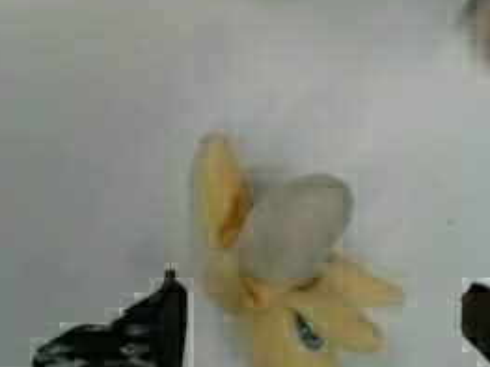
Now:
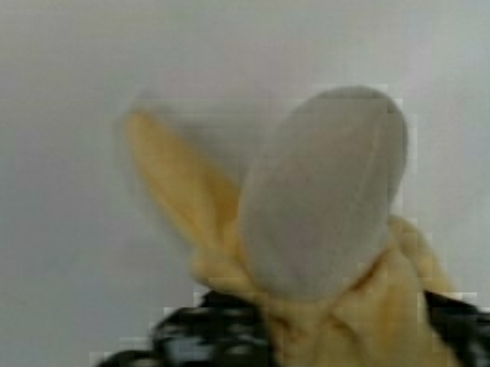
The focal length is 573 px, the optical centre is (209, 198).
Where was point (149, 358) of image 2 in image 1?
on the gripper
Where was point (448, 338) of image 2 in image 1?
on the gripper
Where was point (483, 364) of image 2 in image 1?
on the gripper
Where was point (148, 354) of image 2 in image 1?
on the gripper
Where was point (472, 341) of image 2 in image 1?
on the gripper
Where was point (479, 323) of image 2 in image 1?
on the gripper
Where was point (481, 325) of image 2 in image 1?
on the gripper
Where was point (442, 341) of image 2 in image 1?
on the gripper
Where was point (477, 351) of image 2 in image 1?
on the gripper
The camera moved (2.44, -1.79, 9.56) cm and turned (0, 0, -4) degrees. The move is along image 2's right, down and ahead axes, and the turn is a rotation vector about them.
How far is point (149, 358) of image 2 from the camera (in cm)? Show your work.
In image 1: it moves with the camera, so can't triangulate
Estimated depth ≈ 10.5 cm
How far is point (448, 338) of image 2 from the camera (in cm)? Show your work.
In image 1: it moves with the camera, so can't triangulate
Estimated depth ≈ 14.0 cm
